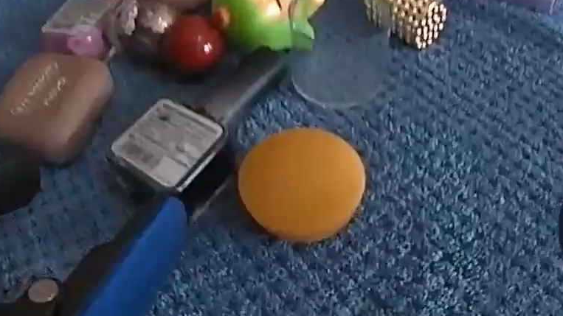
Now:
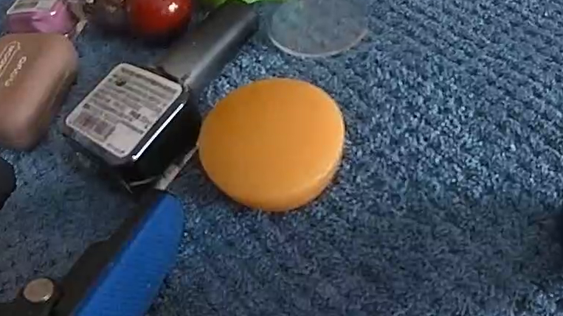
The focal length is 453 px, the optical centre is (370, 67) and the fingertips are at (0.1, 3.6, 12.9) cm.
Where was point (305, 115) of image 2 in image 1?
[329, 160]
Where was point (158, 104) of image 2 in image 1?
[200, 142]
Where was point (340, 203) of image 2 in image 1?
[355, 239]
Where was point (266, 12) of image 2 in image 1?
[291, 61]
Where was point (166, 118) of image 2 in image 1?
[208, 155]
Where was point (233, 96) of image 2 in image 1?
[263, 138]
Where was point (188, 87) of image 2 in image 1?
[225, 127]
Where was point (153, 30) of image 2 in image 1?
[187, 67]
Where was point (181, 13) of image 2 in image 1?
[215, 54]
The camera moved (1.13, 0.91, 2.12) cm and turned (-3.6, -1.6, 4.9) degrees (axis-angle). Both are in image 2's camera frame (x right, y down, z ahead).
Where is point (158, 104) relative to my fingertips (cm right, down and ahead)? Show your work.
Match in image 1: (200, 142)
Lens distortion: too large to triangulate
Estimated depth ~ 11.6 cm
Right of the camera ~ -5.9 cm
Down from the camera ~ 1.0 cm
Offset = (right, down, depth) - fingertips = (-5.9, 1.0, 11.6) - (0.1, 3.6, 12.9) = (-6.0, -2.6, -1.3) cm
Would the fingertips close on that exact spot? no
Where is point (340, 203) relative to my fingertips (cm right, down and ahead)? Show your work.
Match in image 1: (355, 239)
Lens distortion: small
With the camera's turn undone = (355, 239) rotated by (3.6, 1.6, -4.9) degrees = (381, 207)
Parallax in x = 381 - 340 = 41 px
Pixels from centre = 381 - 370 = 11 px
Depth = (focal length * move right - pixels from centre * move ahead) / parallax = (453 * 1.13 - 11 * 2.12) / 41 = (511.89 - 23.32) / 41 = 488.57 / 41 = 11.9 cm
Right of the camera = (x - centre x) * depth / focal length = (340 - 370) * 11.9 / 453 = -0.8 cm
Down from the camera = (y - centre y) * depth / focal length = (203 - 67) * 11.9 / 453 = 3.6 cm
Offset = (right, down, depth) - fingertips = (-0.8, 3.6, 11.9) - (0.1, 3.6, 12.9) = (-0.9, 0.0, -1.0) cm
Would the fingertips close on that exact spot? yes
